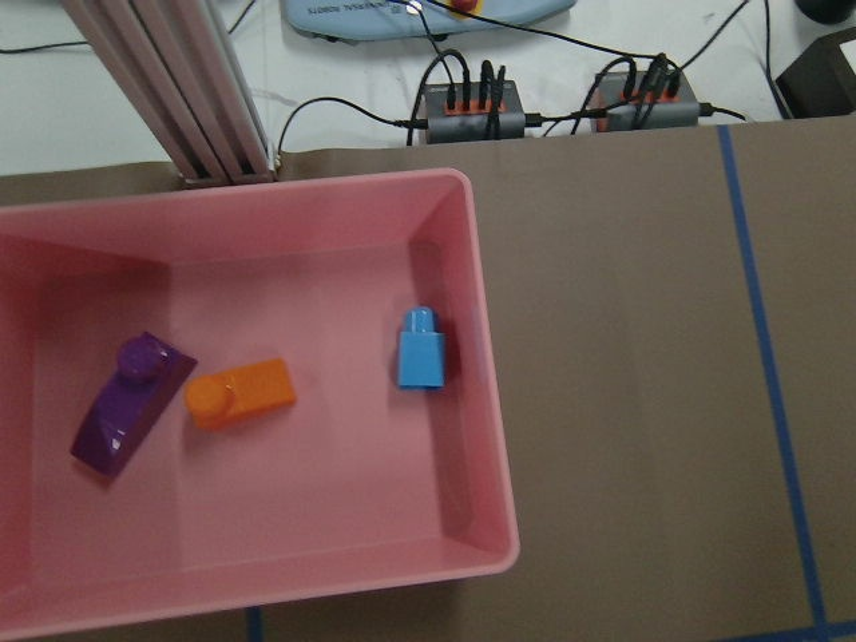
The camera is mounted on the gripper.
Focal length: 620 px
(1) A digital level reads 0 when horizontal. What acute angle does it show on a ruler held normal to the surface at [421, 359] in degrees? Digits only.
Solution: 89
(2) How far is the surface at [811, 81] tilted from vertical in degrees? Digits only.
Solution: 2
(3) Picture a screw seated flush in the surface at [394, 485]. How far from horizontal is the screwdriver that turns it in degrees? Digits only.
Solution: 89
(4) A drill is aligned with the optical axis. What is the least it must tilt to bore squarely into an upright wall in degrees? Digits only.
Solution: 77
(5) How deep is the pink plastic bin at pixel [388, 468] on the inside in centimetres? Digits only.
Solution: 9.7
